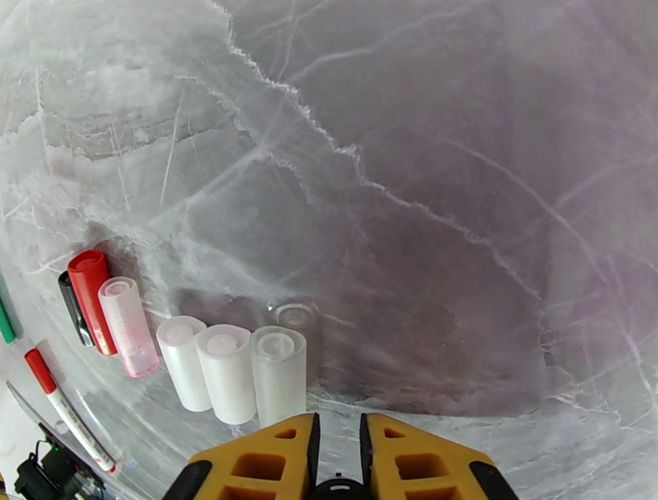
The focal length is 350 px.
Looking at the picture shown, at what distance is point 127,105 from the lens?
0.083 metres

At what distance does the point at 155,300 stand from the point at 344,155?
82 millimetres

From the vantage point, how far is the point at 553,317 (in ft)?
0.233

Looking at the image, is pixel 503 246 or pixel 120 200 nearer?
pixel 503 246

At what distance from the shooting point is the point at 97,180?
0.097 meters

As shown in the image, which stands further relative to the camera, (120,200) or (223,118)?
(120,200)

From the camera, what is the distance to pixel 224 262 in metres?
0.092

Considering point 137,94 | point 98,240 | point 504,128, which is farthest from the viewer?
point 98,240

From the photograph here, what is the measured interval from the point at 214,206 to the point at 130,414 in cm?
15.8

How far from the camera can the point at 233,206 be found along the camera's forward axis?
85mm

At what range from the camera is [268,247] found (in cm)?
8.6

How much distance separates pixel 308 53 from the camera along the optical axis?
0.065 metres

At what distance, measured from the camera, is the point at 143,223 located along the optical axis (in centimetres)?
9.7

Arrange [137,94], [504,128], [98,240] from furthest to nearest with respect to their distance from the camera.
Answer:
1. [98,240]
2. [137,94]
3. [504,128]

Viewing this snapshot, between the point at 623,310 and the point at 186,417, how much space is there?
171 mm

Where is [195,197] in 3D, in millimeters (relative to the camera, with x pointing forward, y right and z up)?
(87, -35, 14)

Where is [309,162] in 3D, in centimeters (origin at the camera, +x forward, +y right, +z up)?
(7.5, -0.4, 1.9)

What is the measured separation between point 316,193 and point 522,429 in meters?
0.094

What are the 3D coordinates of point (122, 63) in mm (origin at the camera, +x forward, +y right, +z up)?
(78, -62, 55)

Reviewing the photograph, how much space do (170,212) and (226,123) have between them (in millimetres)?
32

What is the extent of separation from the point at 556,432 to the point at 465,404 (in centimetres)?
3.9

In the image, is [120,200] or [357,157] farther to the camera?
[120,200]

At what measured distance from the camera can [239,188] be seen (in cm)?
8.2
